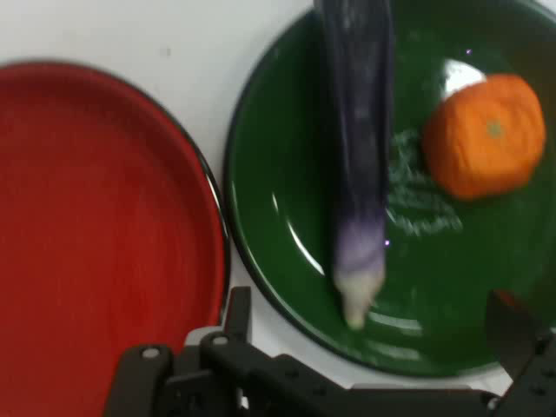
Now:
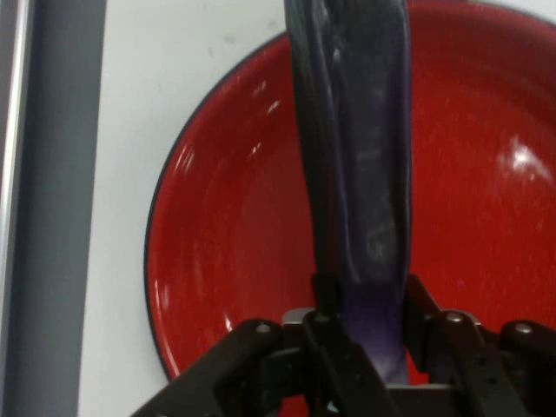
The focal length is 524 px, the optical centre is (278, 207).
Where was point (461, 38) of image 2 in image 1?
[92, 99]
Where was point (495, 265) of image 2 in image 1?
[121, 270]
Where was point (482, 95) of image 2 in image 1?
[116, 141]
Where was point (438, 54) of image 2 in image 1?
[82, 108]
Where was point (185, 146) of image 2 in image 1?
out of view
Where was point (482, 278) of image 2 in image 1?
[111, 280]
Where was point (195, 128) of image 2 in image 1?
out of view
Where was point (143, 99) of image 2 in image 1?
out of view
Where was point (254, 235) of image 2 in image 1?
out of view
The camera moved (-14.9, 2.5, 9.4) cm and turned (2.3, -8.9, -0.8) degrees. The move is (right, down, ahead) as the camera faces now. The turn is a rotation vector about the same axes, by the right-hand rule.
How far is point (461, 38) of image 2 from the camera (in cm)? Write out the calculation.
Same point in image 1: (92, 99)
Lens distortion: small
Corrected for the turn = (92, 99) rotated by (-2.3, 8.9, 0.8) degrees = (182, 123)
Shift in x = 182 - 461 = -279 px
Pixels from centre = 182 - 278 = -96 px
Depth = (focal length · move right - pixels from centre · move ahead) / shift = (524 · (-14.9) - (-96) · 9.4) / (-279) = (-7807.6 - (-902.4)) / (-279) = -6905.2 / (-279) = 24.7 cm
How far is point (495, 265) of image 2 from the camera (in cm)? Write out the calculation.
Same point in image 1: (121, 270)
Lens distortion: small
Corrected for the turn = (121, 270) rotated by (-2.3, 8.9, 0.8) degrees = (205, 287)
Shift in x = 205 - 495 = -290 px
Pixels from centre = 205 - 278 = -73 px
Depth = (focal length · move right - pixels from centre · move ahead) / shift = (524 · (-14.9) - (-73) · 9.4) / (-290) = (-7807.6 - (-686.2)) / (-290) = -7121.4 / (-290) = 24.6 cm
